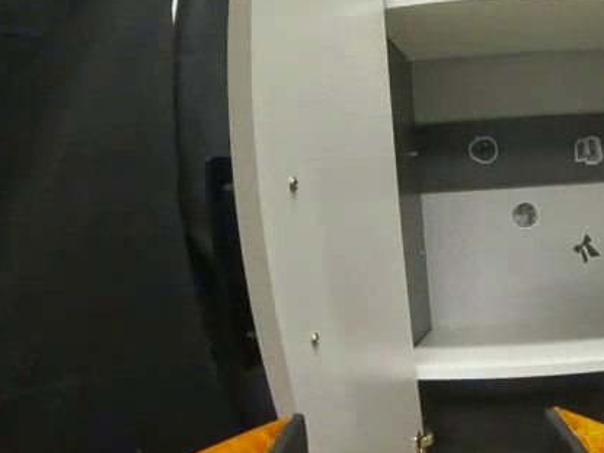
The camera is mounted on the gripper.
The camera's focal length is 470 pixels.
How far away does the shoe cabinet at <577, 171> sit from the point where this was shot? Round it. Tell me briefly.
The camera is 0.58m from the shoe cabinet at <577, 171>.
What is the depth value of the spot at pixel <478, 201>? Round it. Tell me briefly.
Approximately 0.64m.
Distance between the shoe cabinet at <577, 171> and the spot at pixel <478, 201> please
Round it. Tell me briefly.
It comes to 0.16m.
For this image, determine the depth of the spot at pixel <473, 398>. Round it. Tell me briefly.
Roughly 0.64m from the viewpoint.
